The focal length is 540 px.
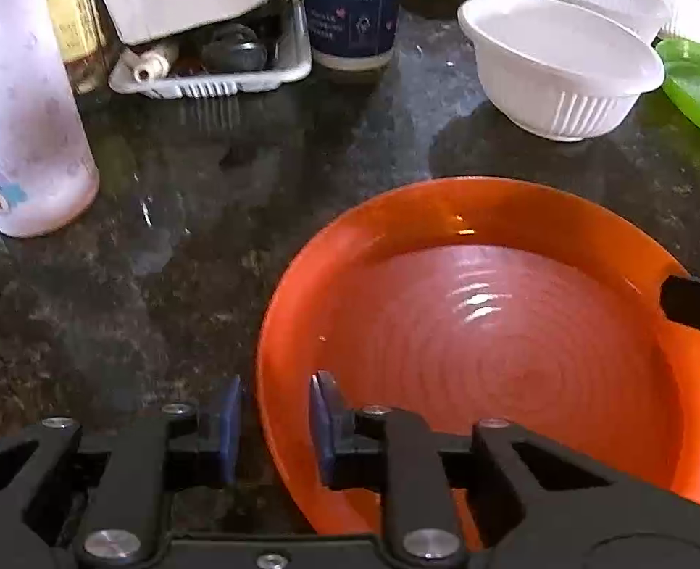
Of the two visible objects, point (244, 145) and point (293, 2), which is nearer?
point (244, 145)

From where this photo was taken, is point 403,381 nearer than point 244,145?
Yes

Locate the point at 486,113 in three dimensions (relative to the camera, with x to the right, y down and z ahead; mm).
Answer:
(90, -108, 328)

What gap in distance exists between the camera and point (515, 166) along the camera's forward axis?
11.48 inches

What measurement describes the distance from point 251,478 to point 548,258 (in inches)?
6.21

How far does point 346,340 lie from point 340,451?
0.100m

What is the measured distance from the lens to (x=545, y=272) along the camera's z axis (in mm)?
230

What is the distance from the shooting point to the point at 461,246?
0.773 ft

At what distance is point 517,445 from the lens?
9.1 cm

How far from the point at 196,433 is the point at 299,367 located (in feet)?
0.278

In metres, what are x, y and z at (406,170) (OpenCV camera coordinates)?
(0.031, -0.060, 0.284)

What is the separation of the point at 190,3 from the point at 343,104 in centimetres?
11.8

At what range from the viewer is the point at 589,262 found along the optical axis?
0.759 ft

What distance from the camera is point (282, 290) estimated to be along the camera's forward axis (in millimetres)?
196

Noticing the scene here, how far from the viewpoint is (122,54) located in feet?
1.037

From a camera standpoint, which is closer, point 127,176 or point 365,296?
point 365,296

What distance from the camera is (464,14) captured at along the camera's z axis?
0.942 feet
